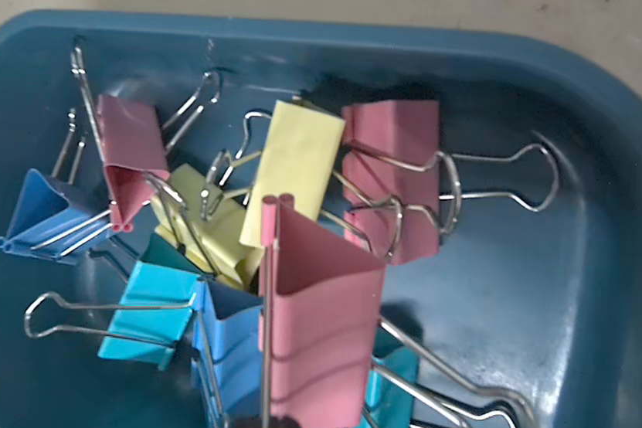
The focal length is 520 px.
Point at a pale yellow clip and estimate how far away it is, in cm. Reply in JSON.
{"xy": [301, 143], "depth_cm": 18.4}
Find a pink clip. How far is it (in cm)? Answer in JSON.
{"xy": [394, 127], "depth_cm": 17.4}
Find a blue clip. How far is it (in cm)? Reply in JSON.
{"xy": [389, 403], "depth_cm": 18.9}
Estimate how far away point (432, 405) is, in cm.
18.9
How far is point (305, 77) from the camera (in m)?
0.207
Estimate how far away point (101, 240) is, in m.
0.263
